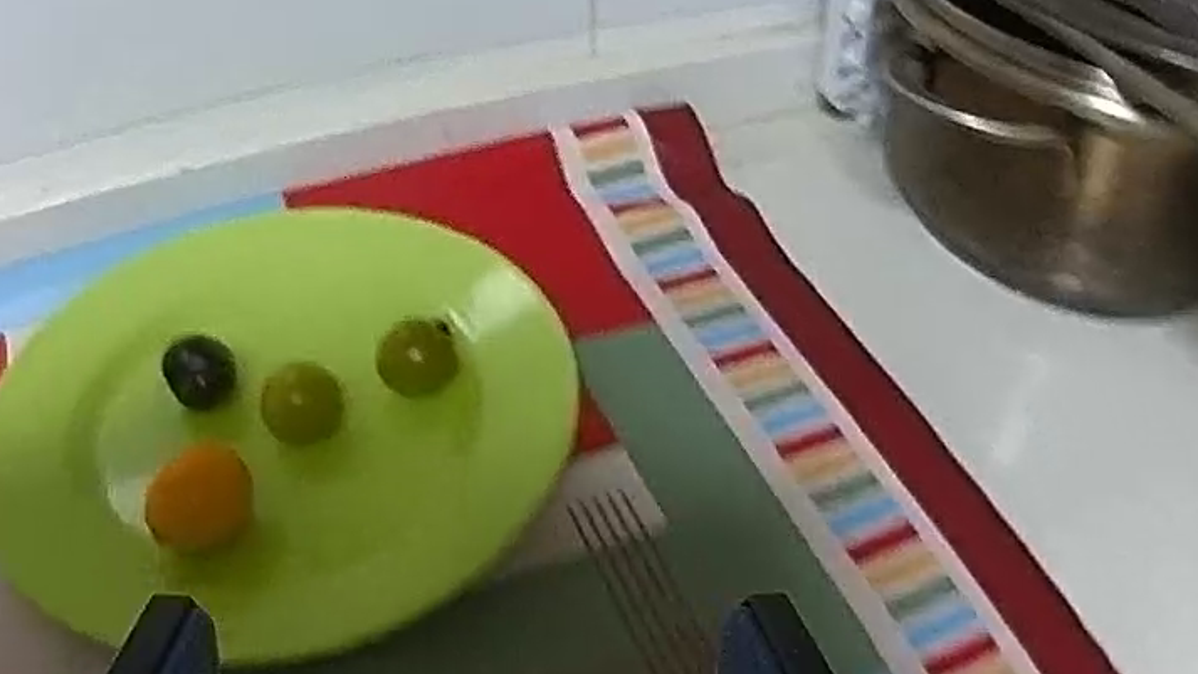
Input: Based on the photo, is the small orange fruit at (204, 494) too wide to grip with fingers that open to 0.02 m? (yes/no)
Output: yes
Input: In the camera's frame, what displacement brings the dark purple fruit at (195, 365) to where the small orange fruit at (204, 494) is? Give left/right, up/down and forward/back. Use m.
Output: right 0.016 m, down 0.039 m, back 0.050 m
